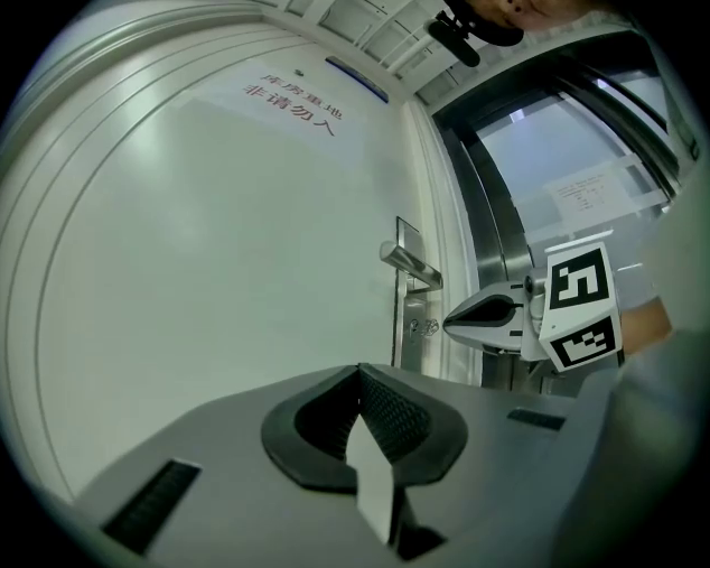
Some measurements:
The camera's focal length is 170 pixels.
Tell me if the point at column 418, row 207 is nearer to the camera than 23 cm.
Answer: no
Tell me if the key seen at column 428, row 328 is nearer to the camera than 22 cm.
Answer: no
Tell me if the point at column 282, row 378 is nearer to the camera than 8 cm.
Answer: no
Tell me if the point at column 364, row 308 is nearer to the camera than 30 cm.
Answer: yes
